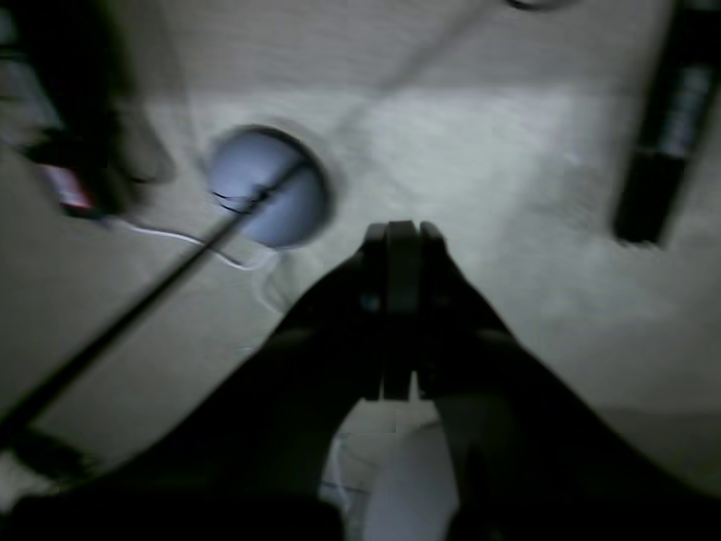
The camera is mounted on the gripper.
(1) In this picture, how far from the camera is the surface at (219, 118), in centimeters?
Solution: That's 31.7 centimeters.
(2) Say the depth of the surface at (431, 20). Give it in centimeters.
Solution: Looks like 23.3 centimeters.
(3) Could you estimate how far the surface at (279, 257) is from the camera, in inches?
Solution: The camera is 14.3 inches from the surface at (279, 257).
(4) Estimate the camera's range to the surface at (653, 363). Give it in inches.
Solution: It's 12.4 inches away.
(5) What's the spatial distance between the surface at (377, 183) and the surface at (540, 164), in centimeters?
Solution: Close to 11.5 centimeters.
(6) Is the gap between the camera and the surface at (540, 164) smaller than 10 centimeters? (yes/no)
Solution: no
